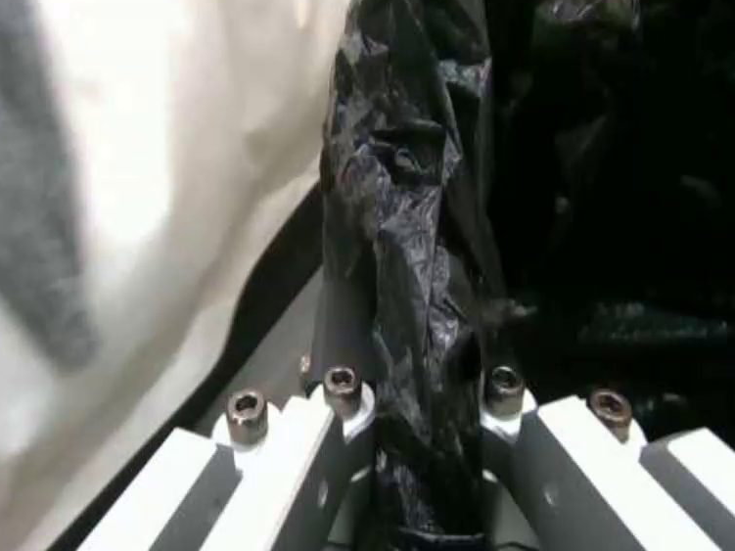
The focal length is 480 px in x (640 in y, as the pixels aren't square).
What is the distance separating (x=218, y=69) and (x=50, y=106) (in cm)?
8.2

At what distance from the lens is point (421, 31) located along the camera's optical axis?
0.12 meters

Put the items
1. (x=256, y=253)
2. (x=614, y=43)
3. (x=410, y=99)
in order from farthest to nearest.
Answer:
(x=256, y=253) → (x=614, y=43) → (x=410, y=99)

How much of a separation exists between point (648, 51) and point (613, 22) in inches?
0.84

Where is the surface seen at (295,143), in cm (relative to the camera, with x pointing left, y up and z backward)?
(4.6, 6.2, -29.8)

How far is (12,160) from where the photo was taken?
0.15m

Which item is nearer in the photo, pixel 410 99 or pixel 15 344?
pixel 410 99

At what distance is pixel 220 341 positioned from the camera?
271mm

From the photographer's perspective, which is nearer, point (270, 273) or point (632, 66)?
point (632, 66)

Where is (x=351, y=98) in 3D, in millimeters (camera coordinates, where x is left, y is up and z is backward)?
(4, 35, -126)

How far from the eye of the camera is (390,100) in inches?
4.80

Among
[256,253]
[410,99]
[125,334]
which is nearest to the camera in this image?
[410,99]

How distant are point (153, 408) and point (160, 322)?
0.04 metres

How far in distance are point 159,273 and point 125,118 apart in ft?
0.17

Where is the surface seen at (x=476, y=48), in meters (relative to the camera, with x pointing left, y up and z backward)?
(-0.028, 0.045, -0.126)

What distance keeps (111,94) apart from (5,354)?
0.08m

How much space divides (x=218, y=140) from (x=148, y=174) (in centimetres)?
4.6

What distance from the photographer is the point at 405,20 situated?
12.2cm

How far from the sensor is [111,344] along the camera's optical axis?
0.19 meters

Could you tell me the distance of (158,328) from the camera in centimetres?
21.7

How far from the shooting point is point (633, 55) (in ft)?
0.51

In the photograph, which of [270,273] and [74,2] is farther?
[270,273]

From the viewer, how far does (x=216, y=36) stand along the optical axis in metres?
0.22
